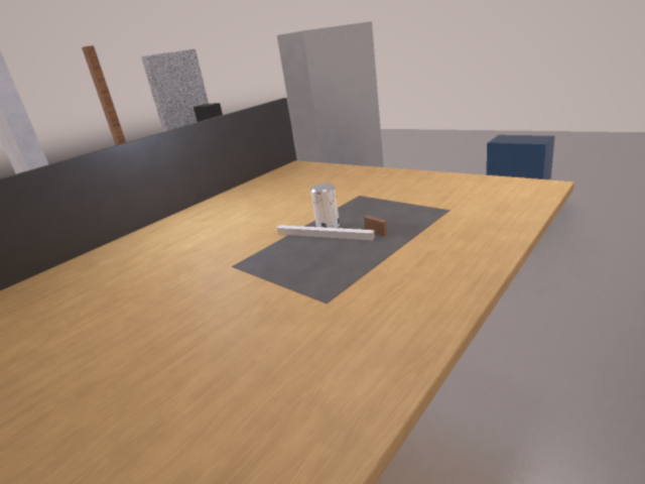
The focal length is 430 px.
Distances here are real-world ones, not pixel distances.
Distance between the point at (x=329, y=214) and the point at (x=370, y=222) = 4.6 inches
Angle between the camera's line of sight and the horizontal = 25 deg
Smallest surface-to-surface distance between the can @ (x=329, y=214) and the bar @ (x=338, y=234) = 0.5 inches
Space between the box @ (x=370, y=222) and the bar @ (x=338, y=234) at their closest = 0.7 inches
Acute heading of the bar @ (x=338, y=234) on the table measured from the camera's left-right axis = 24 deg
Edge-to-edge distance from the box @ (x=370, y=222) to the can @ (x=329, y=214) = 3.2 inches
